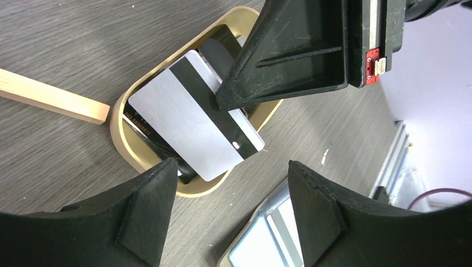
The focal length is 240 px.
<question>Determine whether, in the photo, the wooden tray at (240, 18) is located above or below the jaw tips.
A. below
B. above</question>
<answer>B</answer>
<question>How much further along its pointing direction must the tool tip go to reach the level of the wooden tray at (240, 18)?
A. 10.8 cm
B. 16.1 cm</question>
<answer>B</answer>
